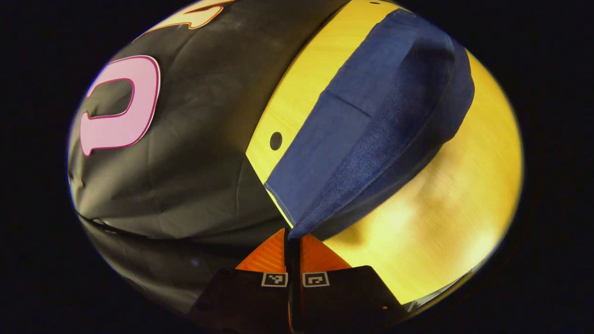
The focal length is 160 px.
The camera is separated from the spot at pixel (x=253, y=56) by 30 cm.
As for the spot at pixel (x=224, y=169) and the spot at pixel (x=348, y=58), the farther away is the spot at pixel (x=224, y=169).
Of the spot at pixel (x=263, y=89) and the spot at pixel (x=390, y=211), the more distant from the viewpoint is the spot at pixel (x=263, y=89).
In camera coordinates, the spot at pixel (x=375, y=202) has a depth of 21 cm.
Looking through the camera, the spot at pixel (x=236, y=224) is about 64 cm away.
